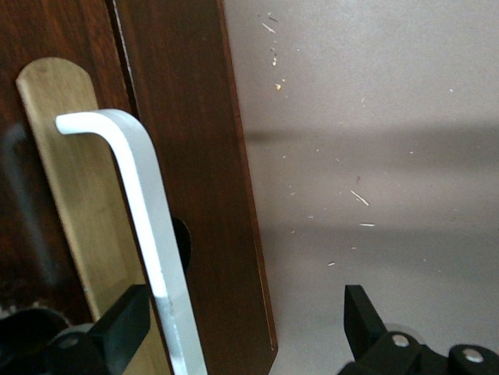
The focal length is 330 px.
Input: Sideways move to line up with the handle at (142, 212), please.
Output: Left: 3.5 centimetres
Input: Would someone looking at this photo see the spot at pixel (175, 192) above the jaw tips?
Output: Yes
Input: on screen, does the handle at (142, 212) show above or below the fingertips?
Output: Above
